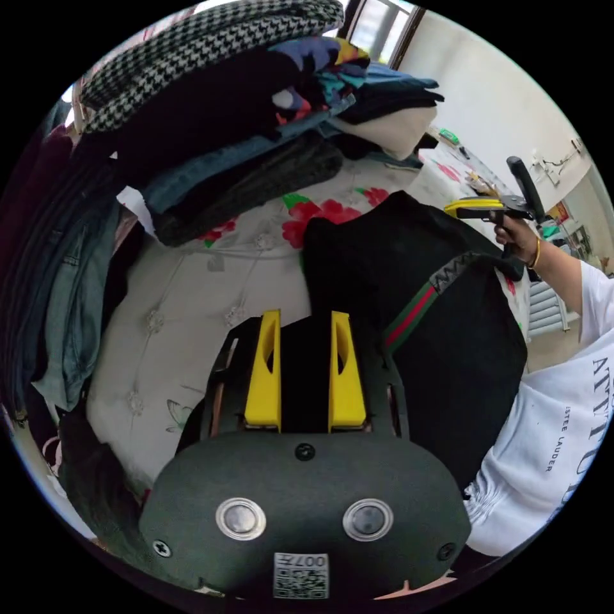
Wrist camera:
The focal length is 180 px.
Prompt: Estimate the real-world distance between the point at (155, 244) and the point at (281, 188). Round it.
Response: About 26 cm.

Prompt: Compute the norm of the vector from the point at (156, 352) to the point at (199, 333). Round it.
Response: About 8 cm.

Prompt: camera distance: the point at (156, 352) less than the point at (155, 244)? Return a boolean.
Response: True

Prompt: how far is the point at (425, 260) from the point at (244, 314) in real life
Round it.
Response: About 33 cm.

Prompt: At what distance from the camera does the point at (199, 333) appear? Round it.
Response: About 22 cm.

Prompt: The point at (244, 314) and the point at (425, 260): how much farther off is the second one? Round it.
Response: About 6 cm.

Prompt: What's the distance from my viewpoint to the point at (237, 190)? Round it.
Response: About 25 cm.

